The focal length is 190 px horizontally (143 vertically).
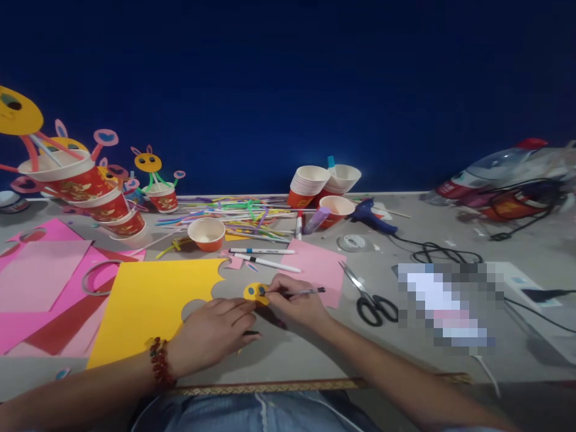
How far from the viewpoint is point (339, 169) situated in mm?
514

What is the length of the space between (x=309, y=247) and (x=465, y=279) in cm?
24.3

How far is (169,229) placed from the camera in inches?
15.73

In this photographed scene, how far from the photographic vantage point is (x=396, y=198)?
65.5cm

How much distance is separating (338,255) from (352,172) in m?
0.254

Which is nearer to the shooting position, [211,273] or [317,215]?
[211,273]

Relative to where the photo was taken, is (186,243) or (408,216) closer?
(186,243)

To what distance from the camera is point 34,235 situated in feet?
0.992

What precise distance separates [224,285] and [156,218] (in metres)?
0.277

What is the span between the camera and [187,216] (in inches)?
16.87

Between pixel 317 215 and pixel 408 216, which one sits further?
pixel 408 216

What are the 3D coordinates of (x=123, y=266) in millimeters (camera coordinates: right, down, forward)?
(-317, 135, 306)

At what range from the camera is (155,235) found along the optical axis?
380 millimetres

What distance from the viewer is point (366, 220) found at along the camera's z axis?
55.4cm

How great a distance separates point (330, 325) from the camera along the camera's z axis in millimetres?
313

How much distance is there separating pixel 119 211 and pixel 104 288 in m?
0.210

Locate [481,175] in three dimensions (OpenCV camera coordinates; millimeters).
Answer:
(424, -126, 579)

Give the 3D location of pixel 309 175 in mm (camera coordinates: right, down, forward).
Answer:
(48, -131, 492)

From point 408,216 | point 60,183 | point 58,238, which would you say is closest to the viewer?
point 60,183

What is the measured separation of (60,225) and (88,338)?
0.344m

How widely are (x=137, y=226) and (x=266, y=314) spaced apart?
12.50 inches

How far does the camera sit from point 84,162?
6.66 inches

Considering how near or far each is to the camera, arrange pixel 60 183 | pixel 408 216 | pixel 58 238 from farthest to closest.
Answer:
pixel 408 216 > pixel 58 238 > pixel 60 183
